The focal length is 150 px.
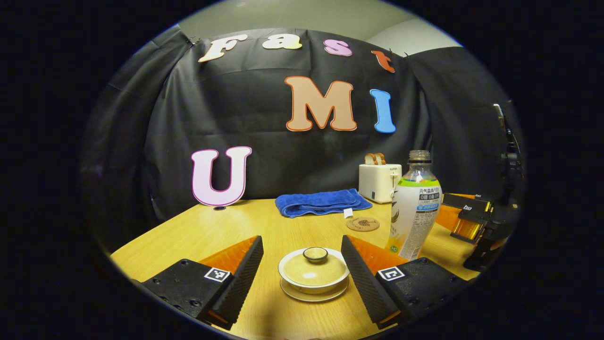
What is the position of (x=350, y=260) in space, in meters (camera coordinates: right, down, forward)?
(0.046, 0.086, 0.108)

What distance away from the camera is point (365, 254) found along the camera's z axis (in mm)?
99

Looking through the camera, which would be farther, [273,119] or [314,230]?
[273,119]

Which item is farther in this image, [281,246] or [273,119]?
[273,119]

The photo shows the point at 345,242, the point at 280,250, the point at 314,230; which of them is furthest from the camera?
the point at 314,230

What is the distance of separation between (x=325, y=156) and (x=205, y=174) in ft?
1.82

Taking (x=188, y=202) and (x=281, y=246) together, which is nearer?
(x=281, y=246)

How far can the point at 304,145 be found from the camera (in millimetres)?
661

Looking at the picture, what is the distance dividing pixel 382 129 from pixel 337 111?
0.899 ft

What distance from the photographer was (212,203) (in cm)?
55.3

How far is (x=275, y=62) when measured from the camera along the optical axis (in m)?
0.58

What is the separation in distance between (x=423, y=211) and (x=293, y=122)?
621mm

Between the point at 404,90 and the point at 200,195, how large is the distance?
1277 millimetres

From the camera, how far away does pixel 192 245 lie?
0.23m

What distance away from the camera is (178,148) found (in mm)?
541

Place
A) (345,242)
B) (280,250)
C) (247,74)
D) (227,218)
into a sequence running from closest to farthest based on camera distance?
(345,242)
(280,250)
(227,218)
(247,74)

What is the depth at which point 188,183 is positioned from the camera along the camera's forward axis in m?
0.58

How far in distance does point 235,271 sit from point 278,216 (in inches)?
15.05

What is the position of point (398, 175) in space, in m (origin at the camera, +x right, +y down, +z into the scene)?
(0.367, 0.006, 0.474)

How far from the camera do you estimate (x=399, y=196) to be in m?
0.12

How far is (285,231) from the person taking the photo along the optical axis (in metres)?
0.34

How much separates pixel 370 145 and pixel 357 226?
52.8 centimetres

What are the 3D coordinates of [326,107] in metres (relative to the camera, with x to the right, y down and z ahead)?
(0.127, -0.350, 0.639)
